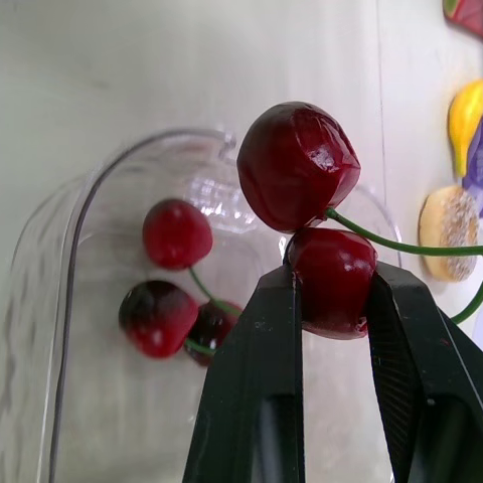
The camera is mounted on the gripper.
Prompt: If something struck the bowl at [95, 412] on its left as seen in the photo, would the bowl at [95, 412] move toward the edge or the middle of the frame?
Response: The middle

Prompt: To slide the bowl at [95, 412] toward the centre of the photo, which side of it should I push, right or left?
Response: Left

